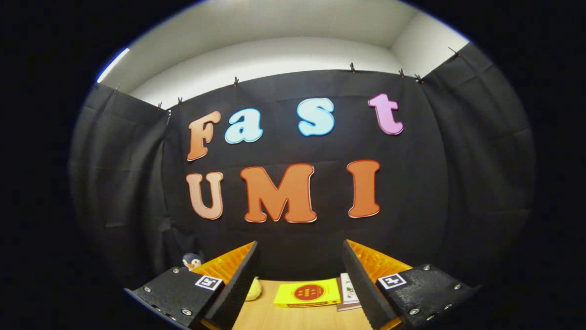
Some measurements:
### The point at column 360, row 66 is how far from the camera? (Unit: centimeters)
95.9cm

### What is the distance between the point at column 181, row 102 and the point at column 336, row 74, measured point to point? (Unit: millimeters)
1210mm

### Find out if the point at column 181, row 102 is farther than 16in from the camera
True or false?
True

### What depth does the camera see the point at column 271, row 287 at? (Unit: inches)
21.9in

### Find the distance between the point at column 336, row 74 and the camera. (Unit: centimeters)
85.0cm

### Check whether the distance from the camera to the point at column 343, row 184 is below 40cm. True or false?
False

